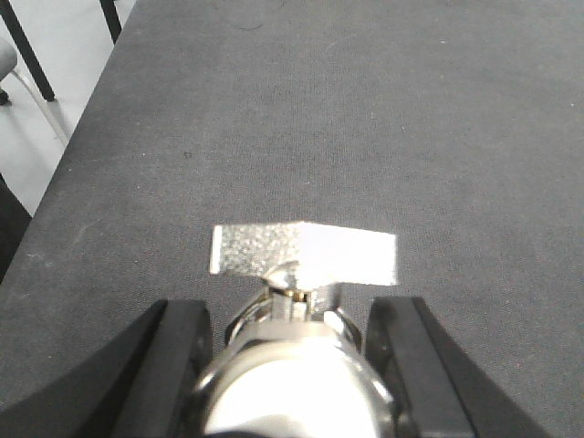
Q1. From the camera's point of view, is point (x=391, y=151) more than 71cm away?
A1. No

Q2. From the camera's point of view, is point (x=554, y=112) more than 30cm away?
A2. Yes

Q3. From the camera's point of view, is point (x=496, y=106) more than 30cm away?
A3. Yes

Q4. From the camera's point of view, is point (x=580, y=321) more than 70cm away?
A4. No

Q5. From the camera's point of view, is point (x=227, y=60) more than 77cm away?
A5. No

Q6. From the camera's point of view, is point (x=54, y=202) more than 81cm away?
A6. No

